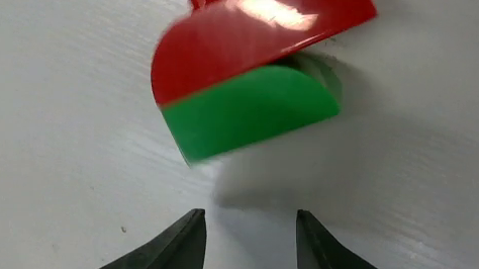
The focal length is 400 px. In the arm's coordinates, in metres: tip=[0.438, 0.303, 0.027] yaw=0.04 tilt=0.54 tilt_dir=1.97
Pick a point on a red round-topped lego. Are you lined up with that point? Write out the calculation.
Red round-topped lego: pixel (256, 30)
Where the gripper would land: (253, 210)
Error right in the image ≈ 0.007 m
Error up in the image ≈ 0.068 m
Image right, in the arm's axes = (cos(yaw), sin(yaw)) = (cos(0.04), sin(0.04)) = (0.999, 0.040)
Image up, in the arm's axes = (-sin(yaw), cos(yaw)) = (-0.040, 0.999)
Move = error right · image right + error up · image up = 0.007 · (0.999, 0.040) + 0.068 · (-0.040, 0.999) = (0.004, 0.068) m
Target = tip + move = (0.438, 0.303) + (0.004, 0.068) = (0.442, 0.371) m
Distance to move = √(0.004² + 0.068²) = 0.068 m
Lined up (within 0.02 m)? 0.068 ≥ 0.02, so no
